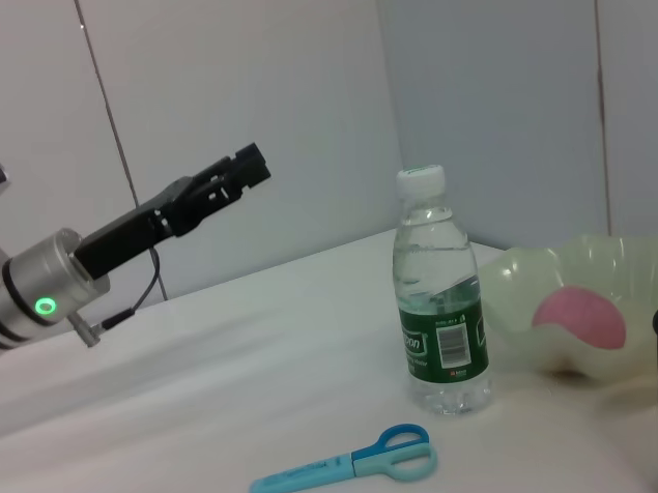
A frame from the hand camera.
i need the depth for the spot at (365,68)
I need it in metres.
0.906

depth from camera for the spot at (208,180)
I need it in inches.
19.5

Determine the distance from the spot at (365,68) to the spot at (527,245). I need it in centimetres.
35.2

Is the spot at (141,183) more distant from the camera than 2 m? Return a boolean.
false

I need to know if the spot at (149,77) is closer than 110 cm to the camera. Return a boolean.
true

